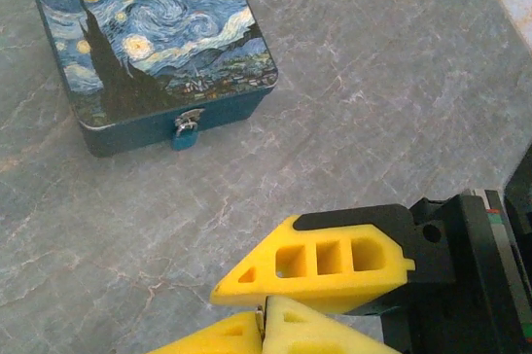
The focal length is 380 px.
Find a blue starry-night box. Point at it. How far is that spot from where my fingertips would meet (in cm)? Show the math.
Where the fingertips would meet: at (262, 320), depth ≈ 9.4 cm
Blue starry-night box: at (163, 58), depth ≈ 31.2 cm
Forward = object depth - fingertip depth = 31.2 - 9.4 = 21.8 cm
Right of the fingertips ≈ -7.8 cm
Down from the fingertips ≈ -13.3 cm
Distance = √(forward² + right² + down²) = √(21.8² + (-7.8)² + (-13.3)²) = 26.7 cm
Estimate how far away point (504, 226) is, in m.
0.120
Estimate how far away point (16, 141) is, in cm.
32.9
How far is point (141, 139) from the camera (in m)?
0.340
